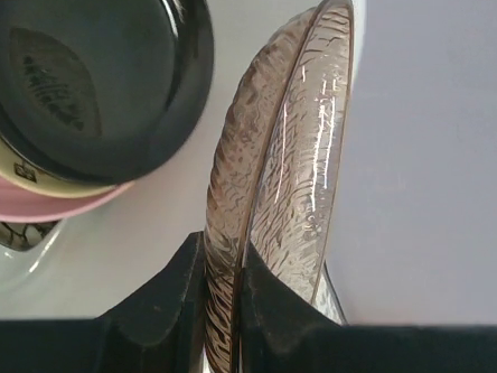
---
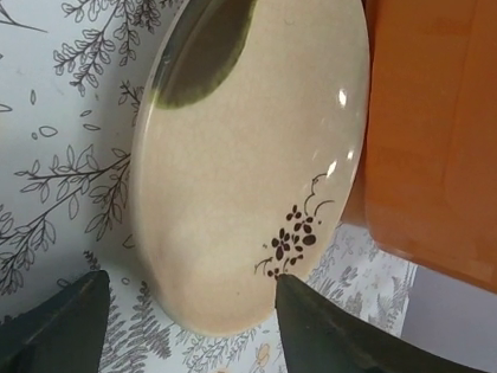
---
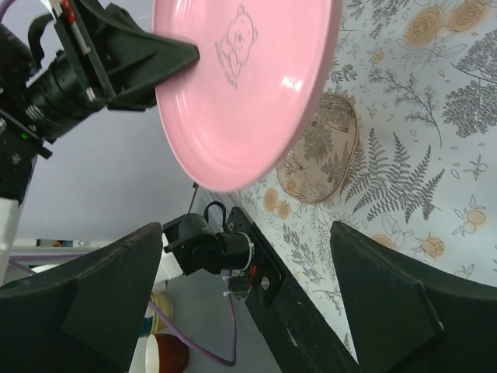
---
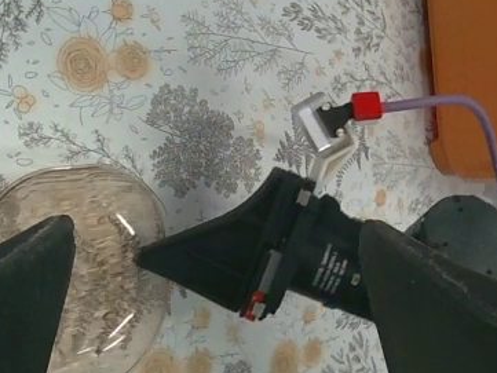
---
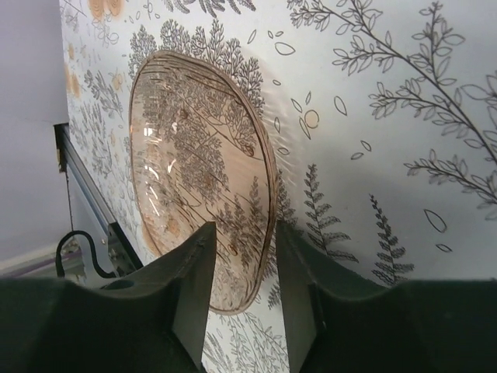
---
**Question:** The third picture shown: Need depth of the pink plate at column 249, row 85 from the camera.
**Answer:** 0.197 m

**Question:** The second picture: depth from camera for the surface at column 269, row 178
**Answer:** 0.213 m

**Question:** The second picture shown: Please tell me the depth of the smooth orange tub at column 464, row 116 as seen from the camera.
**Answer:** 0.207 m

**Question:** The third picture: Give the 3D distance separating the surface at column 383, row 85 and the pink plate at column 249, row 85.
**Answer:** 0.217 m

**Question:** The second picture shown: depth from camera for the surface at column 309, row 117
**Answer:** 0.225 m

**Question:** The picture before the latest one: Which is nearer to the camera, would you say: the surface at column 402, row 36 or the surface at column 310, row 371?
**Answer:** the surface at column 310, row 371

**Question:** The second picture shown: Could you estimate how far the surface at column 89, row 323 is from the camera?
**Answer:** 0.118 m

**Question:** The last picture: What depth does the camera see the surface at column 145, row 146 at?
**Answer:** 0.254 m

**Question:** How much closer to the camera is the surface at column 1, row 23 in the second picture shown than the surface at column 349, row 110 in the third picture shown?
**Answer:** 0.275 m

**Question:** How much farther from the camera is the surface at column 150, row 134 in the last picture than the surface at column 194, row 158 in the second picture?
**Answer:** 0.074 m

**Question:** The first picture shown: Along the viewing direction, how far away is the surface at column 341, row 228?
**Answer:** 0.591 m

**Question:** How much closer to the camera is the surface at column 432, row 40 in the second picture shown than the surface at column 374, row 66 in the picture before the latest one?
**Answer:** 0.425 m

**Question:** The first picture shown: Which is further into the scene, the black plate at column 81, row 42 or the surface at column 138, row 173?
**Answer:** the surface at column 138, row 173

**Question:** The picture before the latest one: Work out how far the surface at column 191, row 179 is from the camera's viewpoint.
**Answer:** 0.440 m

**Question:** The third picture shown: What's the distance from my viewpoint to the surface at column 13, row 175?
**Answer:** 0.304 m

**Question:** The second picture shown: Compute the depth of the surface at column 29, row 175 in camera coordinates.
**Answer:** 0.118 m

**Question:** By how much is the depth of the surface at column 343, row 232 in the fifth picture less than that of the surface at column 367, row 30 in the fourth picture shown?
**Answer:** 0.494 m

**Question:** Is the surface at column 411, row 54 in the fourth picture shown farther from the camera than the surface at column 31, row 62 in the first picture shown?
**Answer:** yes

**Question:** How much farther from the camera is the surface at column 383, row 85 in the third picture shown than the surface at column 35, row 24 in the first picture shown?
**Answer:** 0.135 m

